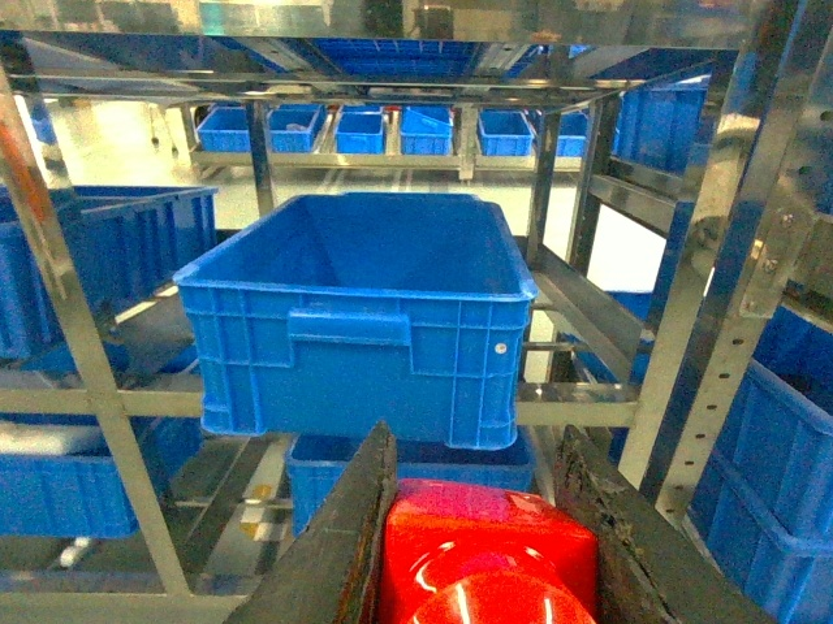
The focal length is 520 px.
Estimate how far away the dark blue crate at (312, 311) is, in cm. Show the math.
Real size ≈ 30.9 cm
Edges: (183, 303), (526, 326)
Size in pixels = √((526 − 183)² + (326 − 303)²) = 344 px
Depth = focal length × real size / size in pixels = 520 × 30.9 / 344 = 46.7 cm
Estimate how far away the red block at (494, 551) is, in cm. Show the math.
Real size ≈ 3.1 cm
Edges: (384, 551), (596, 551)
Size in pixels = 596 − 384 = 212 px
Depth = focal length × real size / size in pixels = 520 × 3.1 / 212 = 7.6 cm
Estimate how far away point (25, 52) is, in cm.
49.6
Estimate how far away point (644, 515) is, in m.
0.072
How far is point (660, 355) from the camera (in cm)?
57.4
